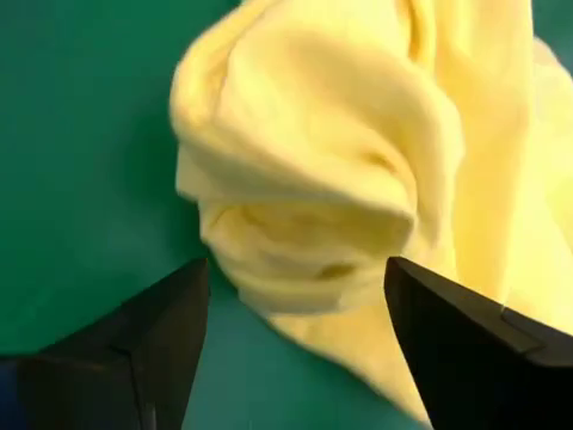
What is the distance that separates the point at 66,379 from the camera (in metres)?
0.039

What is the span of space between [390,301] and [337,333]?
76 millimetres

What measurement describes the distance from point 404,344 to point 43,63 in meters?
0.143

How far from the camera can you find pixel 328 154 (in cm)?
11.0

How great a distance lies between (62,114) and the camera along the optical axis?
0.423 feet

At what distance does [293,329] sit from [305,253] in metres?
0.056

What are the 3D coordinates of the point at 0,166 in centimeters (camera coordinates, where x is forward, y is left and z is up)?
(11.8, 9.2, 1.6)

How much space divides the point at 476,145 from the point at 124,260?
0.491 ft

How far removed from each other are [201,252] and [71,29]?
3.68 inches

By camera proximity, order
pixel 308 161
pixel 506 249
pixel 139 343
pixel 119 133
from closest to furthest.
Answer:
pixel 139 343 < pixel 308 161 < pixel 119 133 < pixel 506 249

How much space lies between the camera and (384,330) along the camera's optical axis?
17.8cm

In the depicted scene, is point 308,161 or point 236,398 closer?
point 308,161

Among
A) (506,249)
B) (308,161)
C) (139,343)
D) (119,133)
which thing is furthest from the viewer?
(506,249)

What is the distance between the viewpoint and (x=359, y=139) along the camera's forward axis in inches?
4.47

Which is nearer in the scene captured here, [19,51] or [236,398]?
[19,51]

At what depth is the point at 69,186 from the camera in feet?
0.421

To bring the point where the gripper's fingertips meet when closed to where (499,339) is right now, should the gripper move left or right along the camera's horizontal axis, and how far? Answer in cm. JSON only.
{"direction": "right", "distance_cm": 3.0}

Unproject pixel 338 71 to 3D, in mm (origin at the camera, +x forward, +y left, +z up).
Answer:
(110, -14, 40)

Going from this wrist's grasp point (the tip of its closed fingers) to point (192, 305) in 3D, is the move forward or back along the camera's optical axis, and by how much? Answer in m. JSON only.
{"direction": "back", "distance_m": 0.028}

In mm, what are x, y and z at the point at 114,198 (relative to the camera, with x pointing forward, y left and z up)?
(136, 62, 6)

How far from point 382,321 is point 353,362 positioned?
0.023m

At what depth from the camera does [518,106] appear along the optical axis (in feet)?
0.537

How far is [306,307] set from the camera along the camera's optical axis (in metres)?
0.142

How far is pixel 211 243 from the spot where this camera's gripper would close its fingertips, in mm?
42

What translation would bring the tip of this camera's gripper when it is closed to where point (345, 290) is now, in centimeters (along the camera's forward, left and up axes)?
(2.2, -1.5, -0.7)

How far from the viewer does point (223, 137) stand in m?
0.105

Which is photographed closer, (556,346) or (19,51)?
(556,346)
